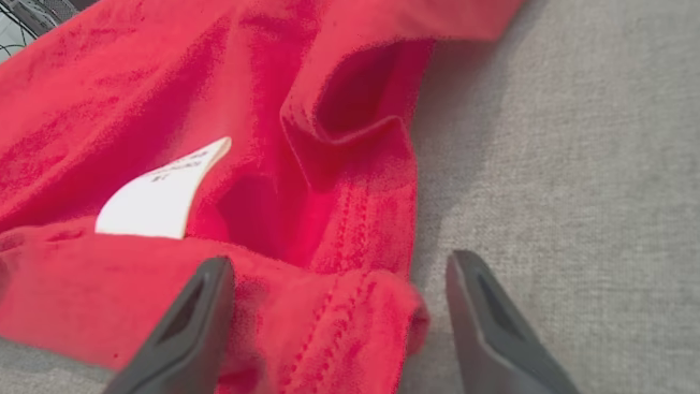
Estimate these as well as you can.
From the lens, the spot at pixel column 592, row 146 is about 124 mm away.
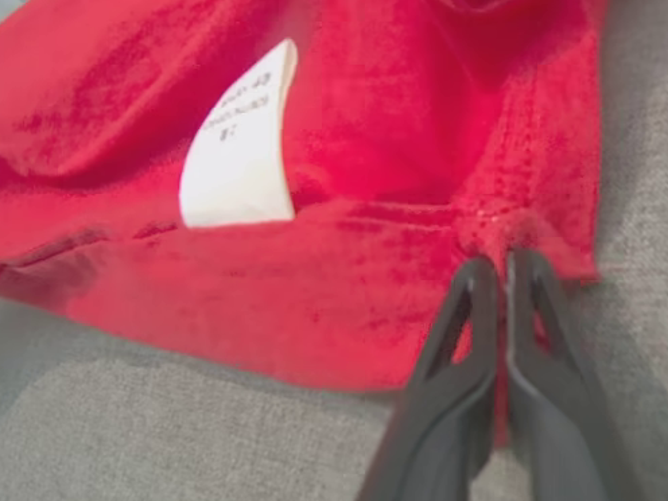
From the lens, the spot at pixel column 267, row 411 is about 171 mm away.
